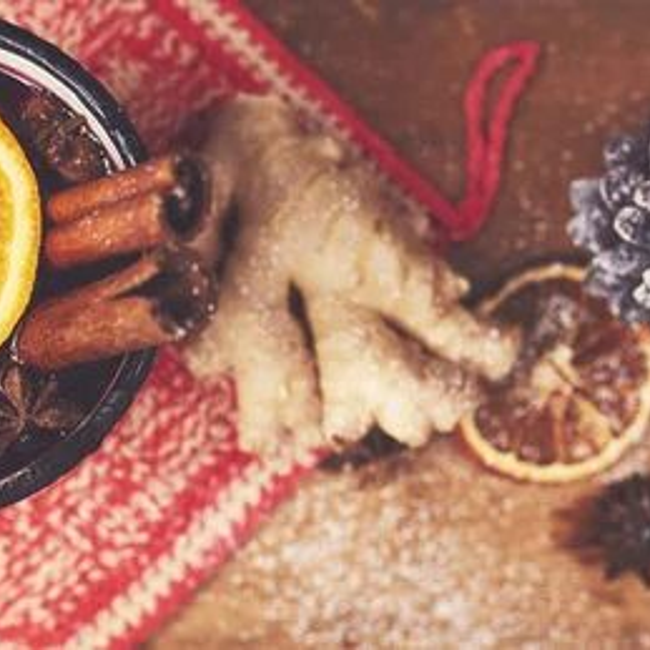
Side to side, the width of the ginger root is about 6.0 centimeters.
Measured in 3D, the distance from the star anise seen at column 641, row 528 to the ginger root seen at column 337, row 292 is 9.3 centimeters.
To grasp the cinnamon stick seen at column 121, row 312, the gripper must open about 1.5 centimeters.
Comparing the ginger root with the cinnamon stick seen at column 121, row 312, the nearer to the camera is the cinnamon stick.
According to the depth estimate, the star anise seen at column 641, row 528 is 46.2 centimeters from the camera.
